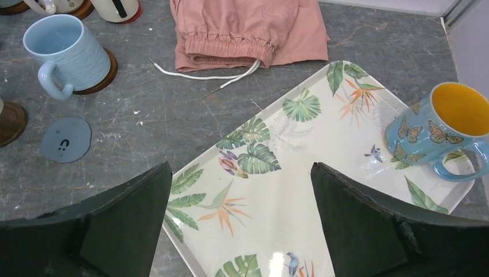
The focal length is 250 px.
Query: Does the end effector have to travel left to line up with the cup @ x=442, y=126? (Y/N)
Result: N
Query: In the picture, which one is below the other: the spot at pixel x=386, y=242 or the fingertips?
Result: the spot at pixel x=386, y=242
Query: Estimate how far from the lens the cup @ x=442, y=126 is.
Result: 31.5 centimeters
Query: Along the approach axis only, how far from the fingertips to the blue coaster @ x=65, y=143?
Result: 17.7 centimeters
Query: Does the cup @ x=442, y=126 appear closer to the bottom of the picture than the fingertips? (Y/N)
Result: N
